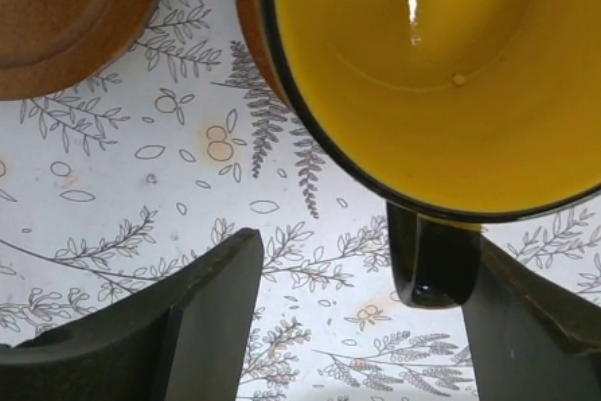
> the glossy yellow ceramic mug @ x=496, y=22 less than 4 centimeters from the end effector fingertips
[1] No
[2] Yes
[1] No
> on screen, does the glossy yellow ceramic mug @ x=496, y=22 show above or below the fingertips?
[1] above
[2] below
[1] above
